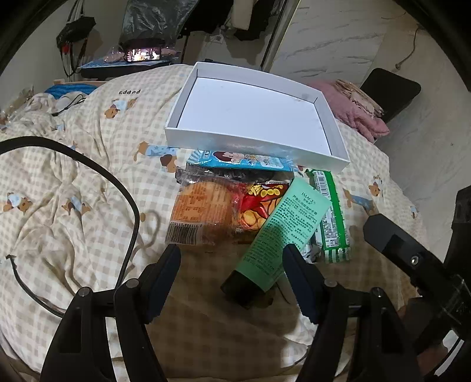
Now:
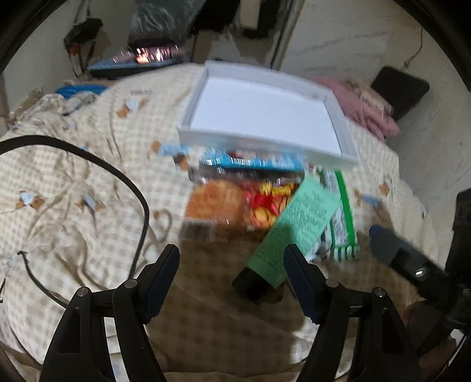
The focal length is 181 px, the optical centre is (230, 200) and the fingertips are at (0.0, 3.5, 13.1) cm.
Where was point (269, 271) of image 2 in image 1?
[259, 275]
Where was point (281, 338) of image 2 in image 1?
[272, 343]
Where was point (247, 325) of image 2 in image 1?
[237, 329]
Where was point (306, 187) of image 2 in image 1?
[295, 189]
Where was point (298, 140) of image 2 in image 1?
[287, 141]
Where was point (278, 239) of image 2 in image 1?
[267, 242]
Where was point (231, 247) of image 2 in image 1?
[219, 250]
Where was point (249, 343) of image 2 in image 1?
[240, 348]
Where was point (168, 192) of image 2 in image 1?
[155, 194]
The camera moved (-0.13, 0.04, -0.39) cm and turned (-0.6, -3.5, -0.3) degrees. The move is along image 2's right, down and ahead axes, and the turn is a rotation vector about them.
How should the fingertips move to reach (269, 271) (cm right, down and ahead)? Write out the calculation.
In image 1: (259, 275)
Lens distortion: small
Without the rotation = (259, 275) rotated by (0.6, 3.5, 0.3) degrees = (270, 274)
Parallax in y = 274 - 271 = 3 px, too small to triangulate
Depth by eye ≈ 13.4 cm
Right of the camera ≈ 3.1 cm
Down from the camera ≈ 5.7 cm
Offset = (right, down, depth) - fingertips = (3.1, 5.7, 13.4) - (0.0, 3.5, 13.1) = (3.1, 2.2, 0.3) cm
Between the fingers? no
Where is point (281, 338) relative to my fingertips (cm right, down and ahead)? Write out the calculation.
In image 1: (272, 343)
Lens distortion: too large to triangulate
Depth by eye ≈ 11.9 cm
Right of the camera ≈ 4.4 cm
Down from the camera ≈ 12.0 cm
Offset = (right, down, depth) - fingertips = (4.4, 12.0, 11.9) - (0.0, 3.5, 13.1) = (4.4, 8.5, -1.2) cm
Between the fingers? no
